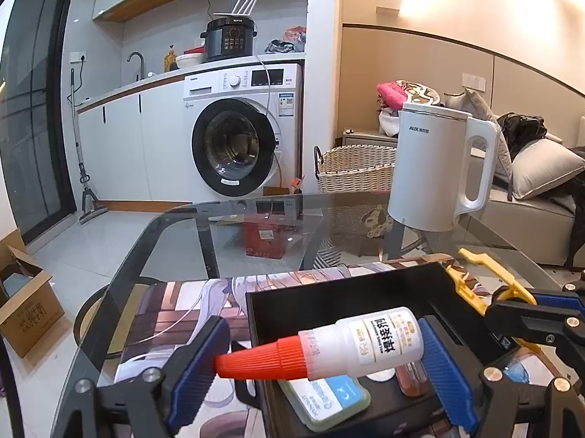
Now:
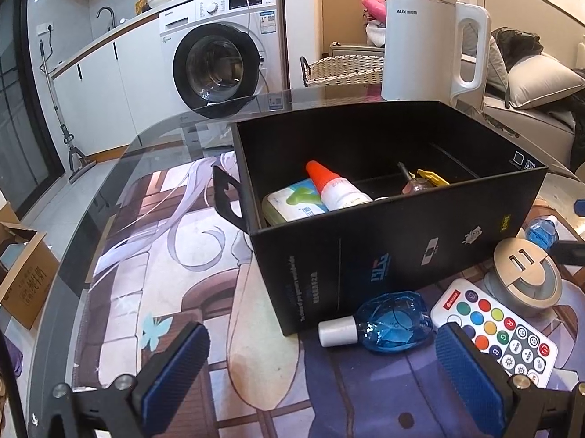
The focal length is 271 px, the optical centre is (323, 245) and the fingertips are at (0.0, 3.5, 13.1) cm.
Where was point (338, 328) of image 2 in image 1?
out of view
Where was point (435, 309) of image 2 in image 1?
out of view
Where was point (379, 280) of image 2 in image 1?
out of view
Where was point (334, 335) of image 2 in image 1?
out of view
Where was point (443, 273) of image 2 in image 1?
[416, 428]
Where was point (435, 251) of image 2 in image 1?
[404, 427]
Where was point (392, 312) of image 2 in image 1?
out of view
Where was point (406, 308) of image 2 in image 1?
out of view
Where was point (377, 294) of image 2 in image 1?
out of view
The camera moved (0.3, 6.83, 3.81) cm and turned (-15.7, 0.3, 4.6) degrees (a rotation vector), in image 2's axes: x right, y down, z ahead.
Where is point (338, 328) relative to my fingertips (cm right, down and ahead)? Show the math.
In image 1: out of view, so can't triangulate
Depth: about 12.4 cm
Right of the camera: about 0.7 cm
Down from the camera: about 4.0 cm
From the fingertips = (right, down, depth) - fingertips = (0.7, 4.0, 12.4) - (0.0, 3.5, 13.1) = (0.7, 0.5, -0.7) cm
Between the fingers? yes
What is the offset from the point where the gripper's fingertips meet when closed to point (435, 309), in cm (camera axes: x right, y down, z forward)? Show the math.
In image 1: out of view, so can't triangulate
Depth: about 13.7 cm
Right of the camera: about 6.2 cm
Down from the camera: about 3.5 cm
From the fingertips = (right, down, depth) - fingertips = (6.2, 3.5, 13.7) - (0.0, 3.5, 13.1) = (6.2, 0.0, 0.6) cm
Between the fingers? no
